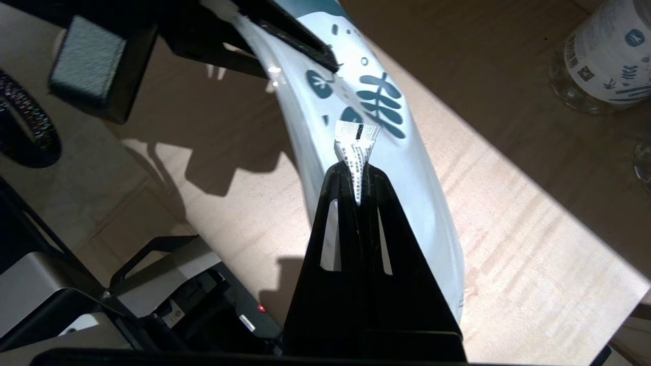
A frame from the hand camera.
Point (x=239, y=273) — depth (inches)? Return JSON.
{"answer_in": 10}

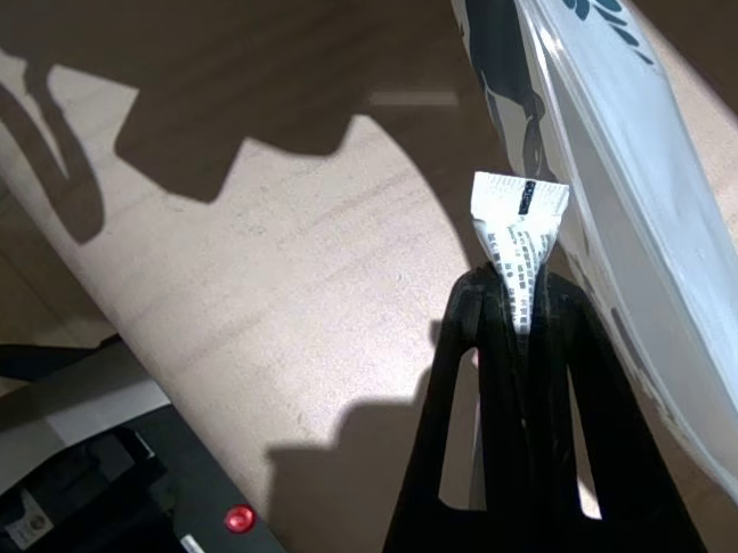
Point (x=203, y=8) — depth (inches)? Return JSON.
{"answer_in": 10}

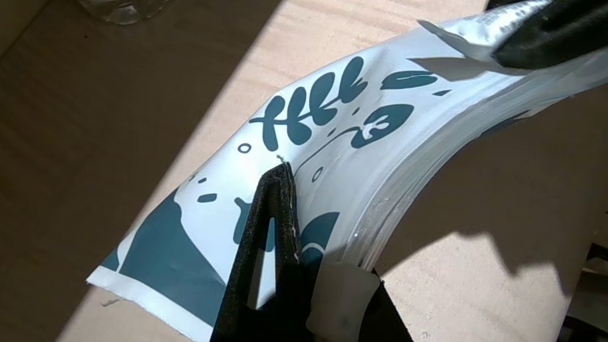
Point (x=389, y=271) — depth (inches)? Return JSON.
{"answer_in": 8}

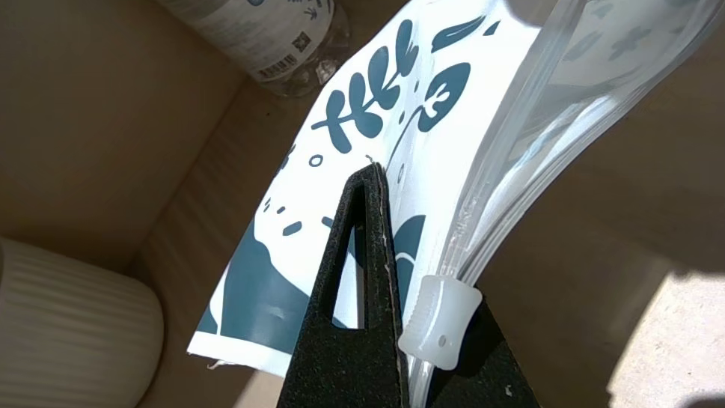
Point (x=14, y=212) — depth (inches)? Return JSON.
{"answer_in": 11}

